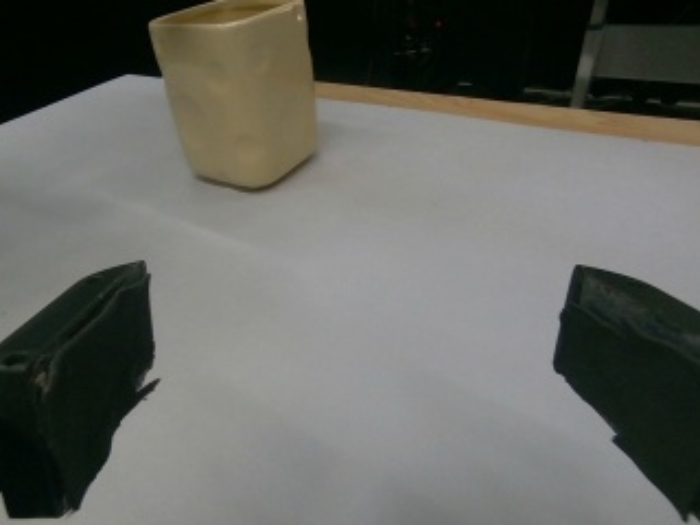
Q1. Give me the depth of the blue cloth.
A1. I can't find the blue cloth in this picture.

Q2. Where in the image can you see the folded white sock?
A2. I can't answer that: there isn't a folded white sock in the photo.

Q3. What distance separates the cup from the camera?
A3. The cup sits about 28.5 centimeters away.

Q4. Could you estimate how far pixel 537,51 is from the camera?
A4. 156.3 centimeters.

Q5. I'd like the distance from the camera to pixel 460,176.
A5. Close to 33.1 centimeters.

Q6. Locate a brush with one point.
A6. I'd need a view that shows the brush, and this one doesn't.

